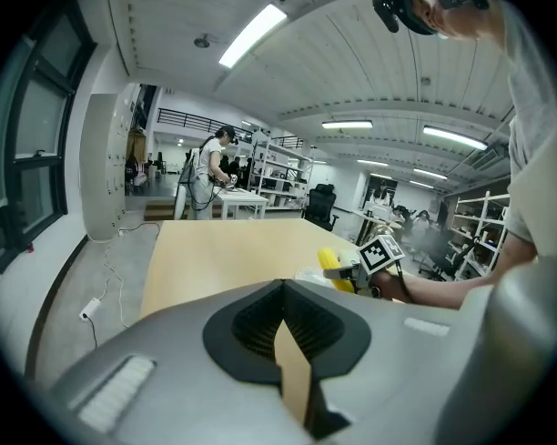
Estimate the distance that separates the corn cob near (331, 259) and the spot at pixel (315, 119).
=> 395.0cm.
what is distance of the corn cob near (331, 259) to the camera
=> 37.4cm.
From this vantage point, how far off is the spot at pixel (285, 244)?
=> 66.2cm.
